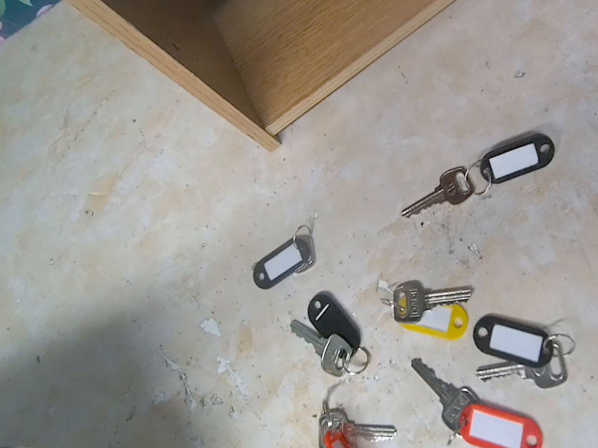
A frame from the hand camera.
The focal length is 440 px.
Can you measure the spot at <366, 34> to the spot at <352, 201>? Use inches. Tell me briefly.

Measured point to point, the spot at <366, 34> and the spot at <352, 201> are 4.8 in apart.

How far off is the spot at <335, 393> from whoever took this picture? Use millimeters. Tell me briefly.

From the lens, the spot at <335, 393> is about 291 mm away.

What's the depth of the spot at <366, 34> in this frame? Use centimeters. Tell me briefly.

The camera sees the spot at <366, 34> at a depth of 33.7 cm.

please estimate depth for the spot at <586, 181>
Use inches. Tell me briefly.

The camera sees the spot at <586, 181> at a depth of 9.6 in.

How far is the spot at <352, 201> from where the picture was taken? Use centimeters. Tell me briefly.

From the lens, the spot at <352, 201> is about 32.1 cm away.

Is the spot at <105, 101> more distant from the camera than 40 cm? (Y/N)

Y

